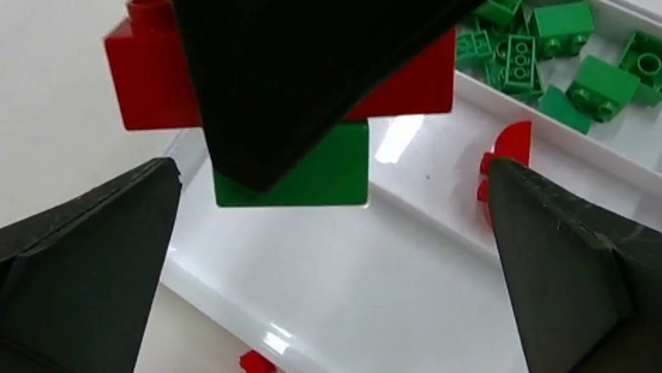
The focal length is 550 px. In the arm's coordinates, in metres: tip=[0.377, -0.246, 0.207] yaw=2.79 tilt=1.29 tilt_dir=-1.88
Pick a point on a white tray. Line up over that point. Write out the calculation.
White tray: pixel (378, 300)
Where the gripper would land: (328, 169)
Gap right in the picture: about -0.004 m
Gap up in the picture: about -0.021 m
Picture right, in the arm's axes = (cos(yaw), sin(yaw)) = (cos(2.79), sin(2.79)) = (-0.939, 0.344)
Picture up, in the arm's axes = (-sin(yaw), cos(yaw)) = (-0.344, -0.939)
Move = gap right * picture right + gap up * picture up = -0.004 * (-0.939, 0.344) + (-0.021) * (-0.344, -0.939) = (0.011, 0.018) m
Goal = tip + move = (0.377, -0.246) + (0.011, 0.018) = (0.388, -0.228) m
Distance to move = sqrt(0.011^2 + 0.018^2) = 0.021 m
Lined up before moving (within 0.02 m)? 0.021 >= 0.02, so no
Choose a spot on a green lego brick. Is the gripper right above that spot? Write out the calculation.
Green lego brick: pixel (654, 60)
Where the gripper would land: (328, 169)
Gap right in the picture: about 0.163 m
Gap up in the picture: about 0.108 m
Picture right, in the arm's axes = (cos(yaw), sin(yaw)) = (cos(2.79), sin(2.79)) = (-0.939, 0.344)
Picture up, in the arm's axes = (-sin(yaw), cos(yaw)) = (-0.344, -0.939)
Move = gap right * picture right + gap up * picture up = 0.163 * (-0.939, 0.344) + 0.108 * (-0.344, -0.939) = (-0.190, -0.045) m
Goal = tip + move = (0.377, -0.246) + (-0.190, -0.045) = (0.187, -0.291) m
Distance to move = sqrt((-0.190)^2 + (-0.045)^2) = 0.195 m
Lined up (within 0.02 m)? 0.195 >= 0.02, so no
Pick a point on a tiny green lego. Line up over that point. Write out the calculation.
Tiny green lego: pixel (602, 88)
Where the gripper would land: (328, 169)
Gap right in the picture: about 0.127 m
Gap up in the picture: about 0.087 m
Picture right, in the arm's axes = (cos(yaw), sin(yaw)) = (cos(2.79), sin(2.79)) = (-0.939, 0.344)
Picture up, in the arm's axes = (-sin(yaw), cos(yaw)) = (-0.344, -0.939)
Move = gap right * picture right + gap up * picture up = 0.127 * (-0.939, 0.344) + 0.087 * (-0.344, -0.939) = (-0.149, -0.038) m
Goal = tip + move = (0.377, -0.246) + (-0.149, -0.038) = (0.228, -0.284) m
Distance to move = sqrt((-0.149)^2 + (-0.038)^2) = 0.154 m
Lined up before moving (within 0.02 m)? 0.154 >= 0.02, so no
